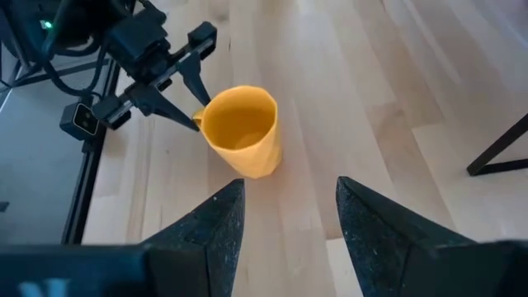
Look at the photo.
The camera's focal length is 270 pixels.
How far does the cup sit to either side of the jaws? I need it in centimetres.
That's 4.5 cm to the left.
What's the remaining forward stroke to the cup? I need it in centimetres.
About 24.3 cm, forward only.
